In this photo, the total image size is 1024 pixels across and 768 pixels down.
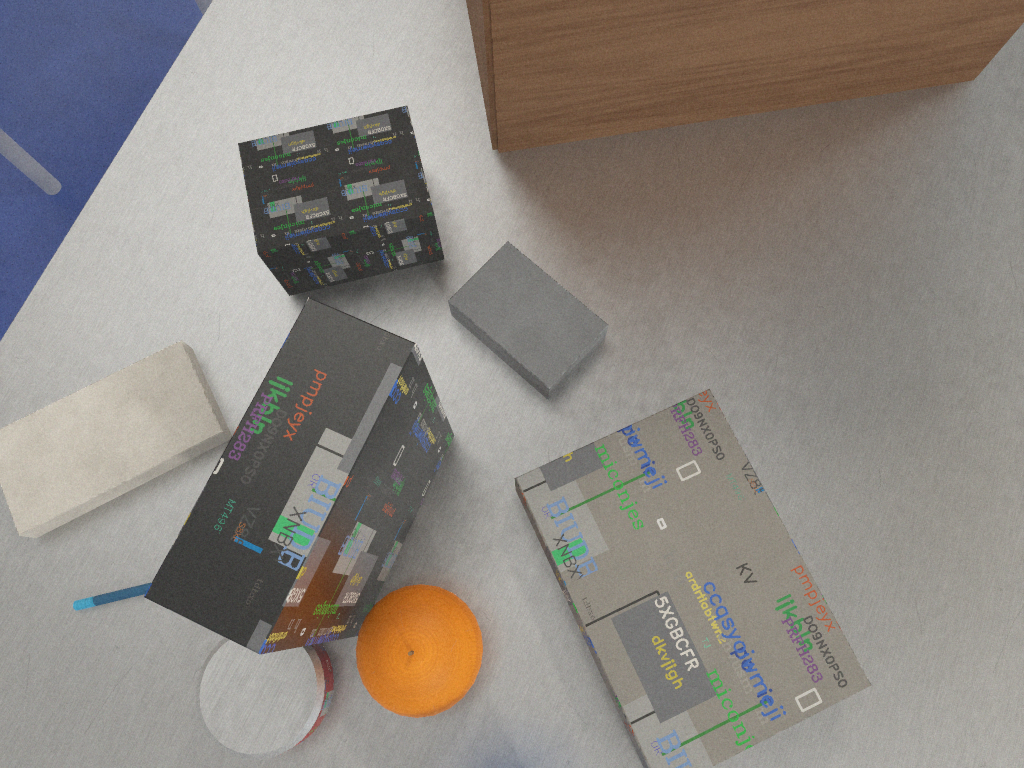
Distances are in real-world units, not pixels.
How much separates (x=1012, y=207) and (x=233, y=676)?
688mm

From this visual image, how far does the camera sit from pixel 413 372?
15.94 inches

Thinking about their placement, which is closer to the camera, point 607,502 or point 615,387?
point 607,502

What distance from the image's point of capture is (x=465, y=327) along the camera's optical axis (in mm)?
621

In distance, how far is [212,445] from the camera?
59.4 cm

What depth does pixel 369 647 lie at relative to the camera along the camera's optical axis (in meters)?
0.495

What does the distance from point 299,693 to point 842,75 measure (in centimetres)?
61.6

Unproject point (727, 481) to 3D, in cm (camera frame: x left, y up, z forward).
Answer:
(-14.4, -6.5, 52.9)

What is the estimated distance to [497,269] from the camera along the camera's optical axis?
0.600 m

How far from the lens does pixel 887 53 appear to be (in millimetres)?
618

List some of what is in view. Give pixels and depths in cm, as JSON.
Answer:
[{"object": "box", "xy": [528, 319], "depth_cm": 58.9}]

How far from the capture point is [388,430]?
0.405 meters

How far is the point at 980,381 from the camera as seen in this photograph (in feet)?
1.986

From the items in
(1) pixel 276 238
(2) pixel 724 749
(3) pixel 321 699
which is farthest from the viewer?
(1) pixel 276 238

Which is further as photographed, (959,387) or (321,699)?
(959,387)

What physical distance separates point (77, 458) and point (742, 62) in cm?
57.2

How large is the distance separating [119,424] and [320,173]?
23.5cm

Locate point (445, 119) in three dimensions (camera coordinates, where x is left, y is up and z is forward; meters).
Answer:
(0.056, 0.224, 0.673)
